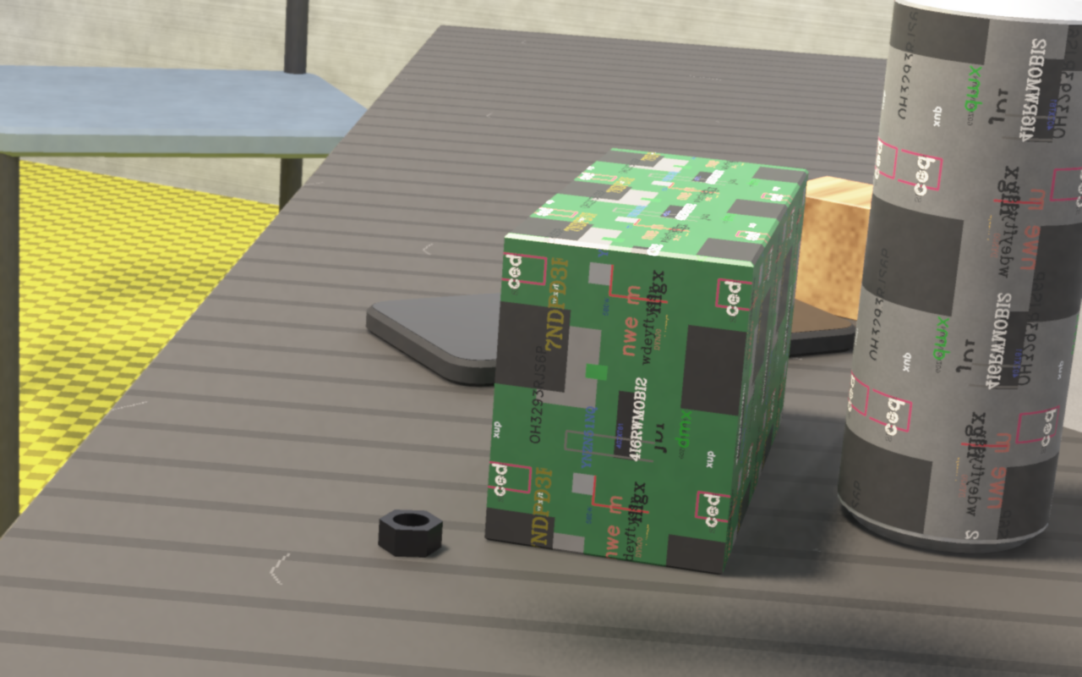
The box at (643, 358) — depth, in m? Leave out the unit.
0.451
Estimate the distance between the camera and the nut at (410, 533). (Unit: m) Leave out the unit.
0.456
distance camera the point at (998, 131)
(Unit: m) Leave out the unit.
0.454
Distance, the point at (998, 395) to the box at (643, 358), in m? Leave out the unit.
0.088
